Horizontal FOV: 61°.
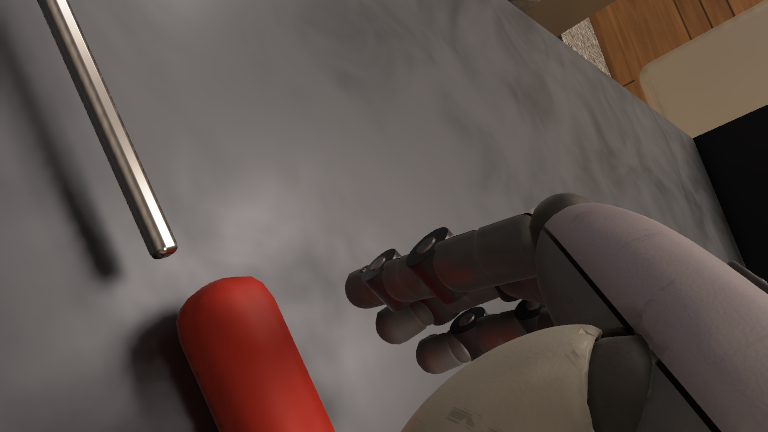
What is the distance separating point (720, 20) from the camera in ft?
11.771

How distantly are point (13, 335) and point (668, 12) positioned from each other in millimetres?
4232

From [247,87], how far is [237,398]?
11.2cm

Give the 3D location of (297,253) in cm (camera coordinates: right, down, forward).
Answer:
(-2.8, 1.2, 20.8)

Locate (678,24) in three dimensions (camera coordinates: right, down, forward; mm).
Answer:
(1703, -1107, 3743)

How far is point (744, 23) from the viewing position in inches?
74.20

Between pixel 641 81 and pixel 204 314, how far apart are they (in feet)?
7.123

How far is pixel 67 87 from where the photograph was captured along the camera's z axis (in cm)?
17.0

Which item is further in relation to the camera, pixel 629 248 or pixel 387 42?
pixel 387 42

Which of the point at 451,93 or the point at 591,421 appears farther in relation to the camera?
the point at 451,93

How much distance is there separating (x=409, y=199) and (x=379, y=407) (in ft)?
0.299

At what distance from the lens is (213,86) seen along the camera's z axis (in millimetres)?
209

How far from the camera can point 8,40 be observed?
162 mm

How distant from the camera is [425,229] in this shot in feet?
0.877

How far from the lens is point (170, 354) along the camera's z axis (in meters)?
0.162

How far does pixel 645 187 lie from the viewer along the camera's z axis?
1.726ft

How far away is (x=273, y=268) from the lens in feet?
0.649

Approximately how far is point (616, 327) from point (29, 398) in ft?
0.387

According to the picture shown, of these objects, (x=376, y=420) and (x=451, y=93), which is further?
(x=451, y=93)

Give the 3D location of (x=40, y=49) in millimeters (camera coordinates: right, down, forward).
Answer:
(-89, -43, 168)

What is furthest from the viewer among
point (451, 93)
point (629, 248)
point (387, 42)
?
point (451, 93)

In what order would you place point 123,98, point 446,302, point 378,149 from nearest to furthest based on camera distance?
point 446,302 < point 123,98 < point 378,149

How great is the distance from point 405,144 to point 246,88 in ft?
0.275
